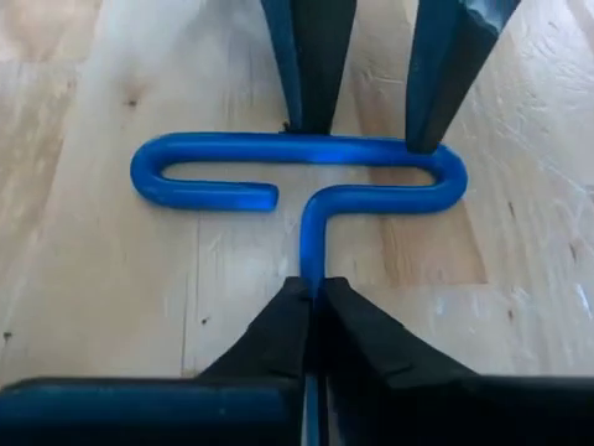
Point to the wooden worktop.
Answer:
[32, 249]

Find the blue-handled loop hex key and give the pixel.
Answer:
(303,175)

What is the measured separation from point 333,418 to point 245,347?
35 mm

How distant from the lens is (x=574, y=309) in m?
0.105

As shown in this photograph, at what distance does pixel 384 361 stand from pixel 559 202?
0.294 ft

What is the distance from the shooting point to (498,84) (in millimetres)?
138

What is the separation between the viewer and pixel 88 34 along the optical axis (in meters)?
0.133

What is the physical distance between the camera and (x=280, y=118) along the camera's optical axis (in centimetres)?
13.3

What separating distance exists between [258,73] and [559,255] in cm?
10.6

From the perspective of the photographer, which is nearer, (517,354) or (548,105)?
(517,354)

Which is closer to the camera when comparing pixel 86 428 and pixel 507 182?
pixel 86 428

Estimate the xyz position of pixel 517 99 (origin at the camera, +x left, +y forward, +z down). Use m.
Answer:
(-0.073, 0.136, -0.041)

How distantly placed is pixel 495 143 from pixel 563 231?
1.27 inches

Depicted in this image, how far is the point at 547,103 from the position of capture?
0.448ft

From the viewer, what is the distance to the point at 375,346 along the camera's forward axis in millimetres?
68

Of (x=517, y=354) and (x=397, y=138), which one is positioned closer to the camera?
(x=517, y=354)

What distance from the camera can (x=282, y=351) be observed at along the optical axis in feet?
0.214

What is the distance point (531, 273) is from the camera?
0.109m

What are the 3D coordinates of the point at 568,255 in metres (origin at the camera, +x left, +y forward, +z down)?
(-0.074, 0.112, 0.009)
